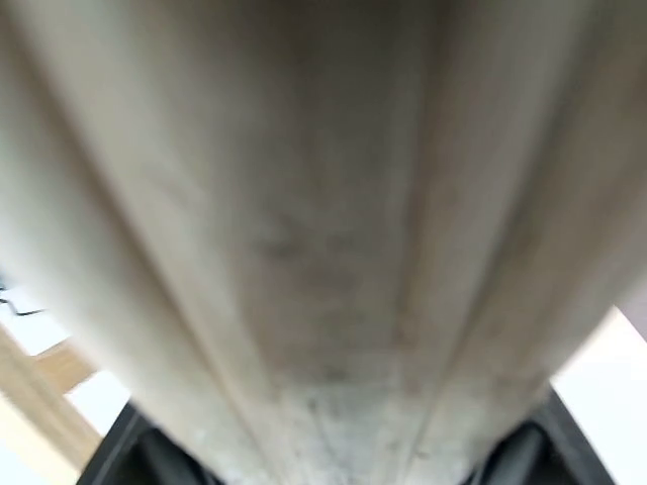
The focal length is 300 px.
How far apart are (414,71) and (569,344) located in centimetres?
5.0

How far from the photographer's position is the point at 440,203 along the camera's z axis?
4.2cm

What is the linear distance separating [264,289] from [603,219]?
0.051 m

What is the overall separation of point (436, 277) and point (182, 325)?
0.126 feet

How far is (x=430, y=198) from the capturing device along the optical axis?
42mm

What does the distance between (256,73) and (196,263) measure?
0.088ft

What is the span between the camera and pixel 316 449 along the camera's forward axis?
1.99 inches

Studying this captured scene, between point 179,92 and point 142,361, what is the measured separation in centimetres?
3.9

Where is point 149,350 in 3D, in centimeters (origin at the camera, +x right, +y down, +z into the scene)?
(-2.8, 1.3, 4.7)

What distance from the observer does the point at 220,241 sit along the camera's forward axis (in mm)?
44

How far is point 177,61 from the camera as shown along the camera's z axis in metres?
0.041

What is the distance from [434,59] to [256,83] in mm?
23

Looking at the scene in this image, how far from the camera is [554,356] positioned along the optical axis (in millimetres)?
50

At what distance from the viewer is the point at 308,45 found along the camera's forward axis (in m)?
0.038

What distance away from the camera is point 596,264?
0.154ft

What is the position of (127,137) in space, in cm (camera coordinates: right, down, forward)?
(-3.0, -1.8, 4.4)

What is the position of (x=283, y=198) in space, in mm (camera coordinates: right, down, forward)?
(-7, -9, 42)

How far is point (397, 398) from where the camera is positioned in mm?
47
